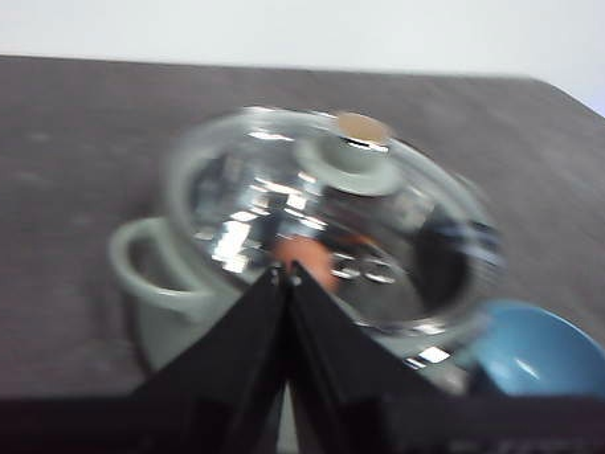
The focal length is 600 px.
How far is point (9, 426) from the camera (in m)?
0.054
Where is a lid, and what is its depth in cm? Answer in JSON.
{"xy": [268, 184], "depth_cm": 46.4}
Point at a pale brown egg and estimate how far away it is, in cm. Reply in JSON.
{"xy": [299, 244], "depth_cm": 44.5}
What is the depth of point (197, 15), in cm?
85.4
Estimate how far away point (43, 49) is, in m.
0.795
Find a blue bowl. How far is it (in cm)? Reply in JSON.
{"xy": [532, 354], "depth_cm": 49.3}
